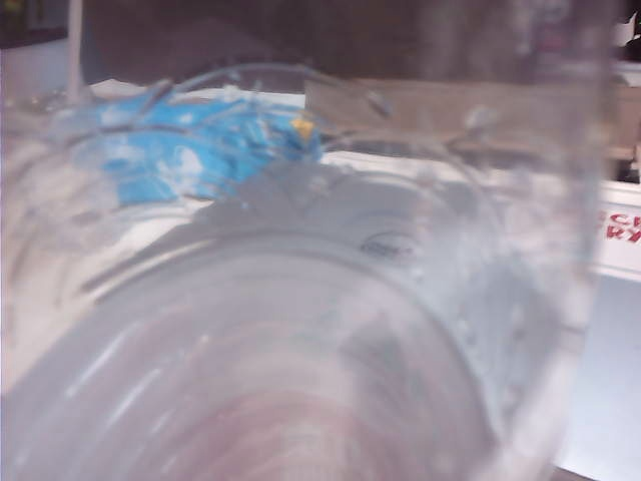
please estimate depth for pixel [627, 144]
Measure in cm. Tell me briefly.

Measured from the camera, pixel [627, 144] is 44.5 centimeters away.

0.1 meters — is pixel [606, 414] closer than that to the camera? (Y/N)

N

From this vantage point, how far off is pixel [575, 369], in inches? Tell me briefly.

Pixel [575, 369] sits 7.9 inches from the camera.

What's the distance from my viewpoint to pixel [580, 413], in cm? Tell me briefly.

The z-distance from the camera to pixel [580, 413] is 18.2 centimeters.

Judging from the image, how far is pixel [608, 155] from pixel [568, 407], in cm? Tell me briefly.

The direct distance between pixel [608, 155] and pixel [568, 407] works out to 34.4 centimeters.

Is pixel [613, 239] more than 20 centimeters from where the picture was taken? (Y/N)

Y

